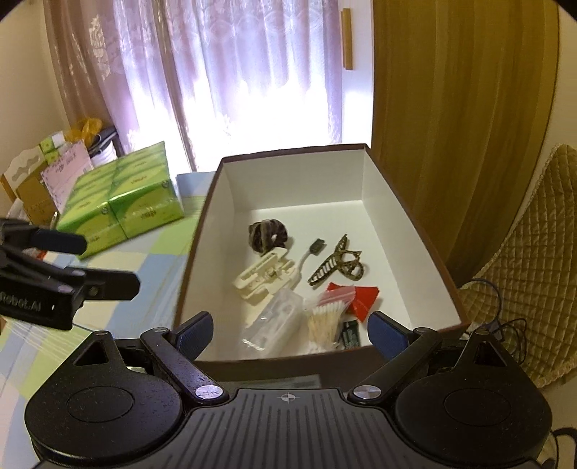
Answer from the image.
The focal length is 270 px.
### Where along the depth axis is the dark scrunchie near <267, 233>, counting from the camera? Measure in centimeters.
36.8 cm.

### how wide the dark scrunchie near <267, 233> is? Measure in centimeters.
6.0 cm.

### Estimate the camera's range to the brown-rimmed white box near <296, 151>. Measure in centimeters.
41.4 cm.

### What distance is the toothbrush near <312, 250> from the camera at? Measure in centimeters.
39.5 cm.

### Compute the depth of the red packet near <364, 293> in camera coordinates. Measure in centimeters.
30.6 cm.

